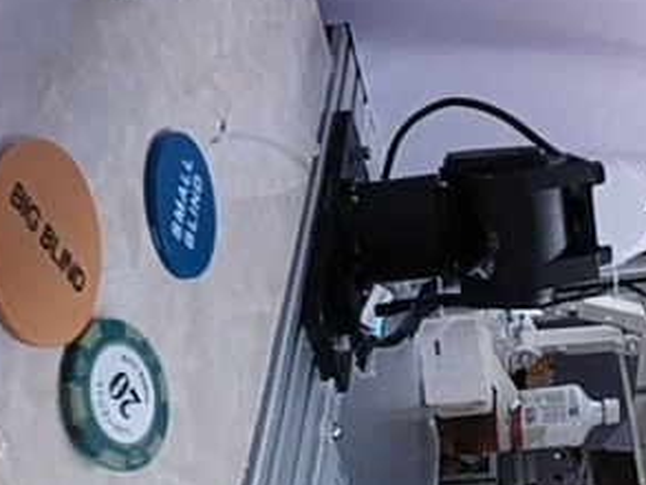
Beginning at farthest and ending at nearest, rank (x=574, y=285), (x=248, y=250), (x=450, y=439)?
(x=450, y=439) > (x=574, y=285) > (x=248, y=250)

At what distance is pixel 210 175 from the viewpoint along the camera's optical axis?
288mm

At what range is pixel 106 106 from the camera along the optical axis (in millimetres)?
212

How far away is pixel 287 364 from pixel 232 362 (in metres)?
0.072

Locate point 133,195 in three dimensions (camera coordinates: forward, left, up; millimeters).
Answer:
(224, 55, 14)

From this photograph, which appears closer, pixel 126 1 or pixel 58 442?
pixel 58 442

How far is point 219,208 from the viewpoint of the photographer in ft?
0.956

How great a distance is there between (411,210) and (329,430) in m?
0.131

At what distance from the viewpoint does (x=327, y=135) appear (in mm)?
499

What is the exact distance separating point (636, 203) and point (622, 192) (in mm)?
10

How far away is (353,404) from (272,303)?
0.157 metres

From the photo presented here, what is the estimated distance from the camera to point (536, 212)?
1.354 feet

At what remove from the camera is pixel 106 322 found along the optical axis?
0.646ft

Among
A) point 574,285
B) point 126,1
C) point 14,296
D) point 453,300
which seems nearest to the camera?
point 14,296

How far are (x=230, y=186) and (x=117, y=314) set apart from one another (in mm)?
112

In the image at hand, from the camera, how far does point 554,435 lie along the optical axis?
2.922 feet

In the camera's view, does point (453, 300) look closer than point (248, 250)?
No

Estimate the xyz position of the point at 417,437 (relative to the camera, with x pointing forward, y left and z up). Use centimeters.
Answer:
(74.6, -9.5, -19.0)

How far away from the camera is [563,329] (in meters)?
1.323

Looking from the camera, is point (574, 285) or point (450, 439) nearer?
point (574, 285)

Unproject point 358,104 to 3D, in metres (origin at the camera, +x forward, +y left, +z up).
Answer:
(0.610, -0.029, 0.108)

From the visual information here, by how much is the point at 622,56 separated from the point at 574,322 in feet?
2.581

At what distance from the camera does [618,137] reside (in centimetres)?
67.0
